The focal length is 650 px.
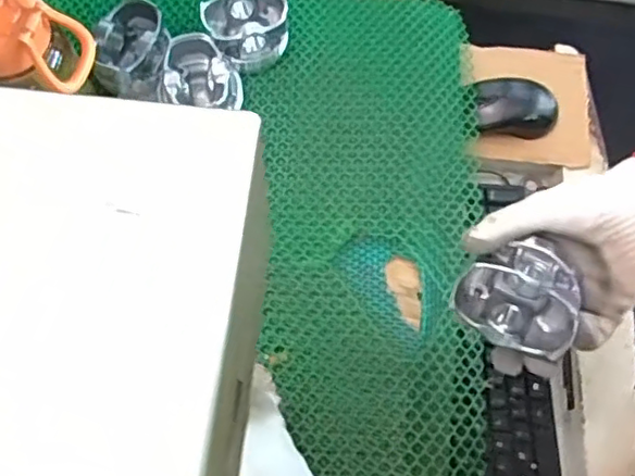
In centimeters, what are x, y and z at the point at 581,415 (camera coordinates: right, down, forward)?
(23.4, 15.8, 60.2)

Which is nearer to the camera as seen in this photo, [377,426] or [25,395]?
[25,395]

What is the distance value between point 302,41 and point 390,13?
9.6 centimetres

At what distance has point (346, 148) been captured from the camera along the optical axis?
0.607 metres

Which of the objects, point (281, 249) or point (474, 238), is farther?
point (281, 249)

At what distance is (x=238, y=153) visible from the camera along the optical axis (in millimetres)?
160

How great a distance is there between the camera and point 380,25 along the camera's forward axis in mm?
653

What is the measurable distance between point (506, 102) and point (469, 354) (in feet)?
0.869

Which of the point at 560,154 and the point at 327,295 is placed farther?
the point at 560,154

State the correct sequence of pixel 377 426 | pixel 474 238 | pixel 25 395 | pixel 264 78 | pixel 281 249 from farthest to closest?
pixel 264 78
pixel 281 249
pixel 377 426
pixel 474 238
pixel 25 395

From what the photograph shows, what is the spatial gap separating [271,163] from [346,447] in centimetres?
25.5

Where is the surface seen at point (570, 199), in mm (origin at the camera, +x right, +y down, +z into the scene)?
(169, -26, 448)

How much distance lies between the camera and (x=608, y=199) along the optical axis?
0.442m

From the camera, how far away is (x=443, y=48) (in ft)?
2.133

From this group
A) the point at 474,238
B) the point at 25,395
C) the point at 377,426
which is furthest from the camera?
the point at 377,426

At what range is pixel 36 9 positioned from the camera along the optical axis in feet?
1.516

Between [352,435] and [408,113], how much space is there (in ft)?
0.971

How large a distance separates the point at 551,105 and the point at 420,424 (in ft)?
1.174

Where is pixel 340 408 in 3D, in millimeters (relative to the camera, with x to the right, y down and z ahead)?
(18, 133, 518)

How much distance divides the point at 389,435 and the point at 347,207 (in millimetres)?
196

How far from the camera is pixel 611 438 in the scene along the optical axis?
59.3 cm

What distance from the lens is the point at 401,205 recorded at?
0.585m

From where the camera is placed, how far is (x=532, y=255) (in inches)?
17.91
